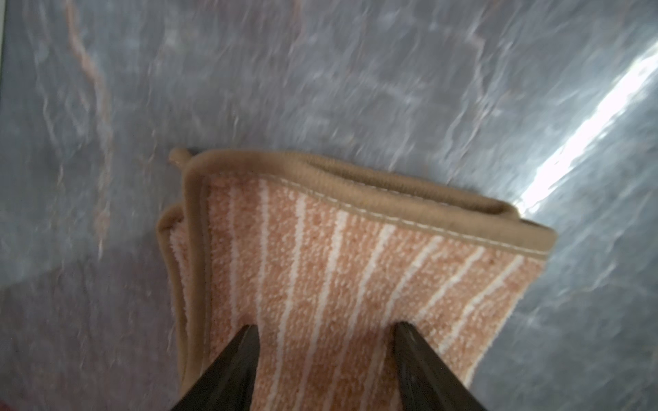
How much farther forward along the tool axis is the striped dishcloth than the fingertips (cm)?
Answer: 0.6 cm
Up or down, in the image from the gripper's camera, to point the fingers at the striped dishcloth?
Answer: up
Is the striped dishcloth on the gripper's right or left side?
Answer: right
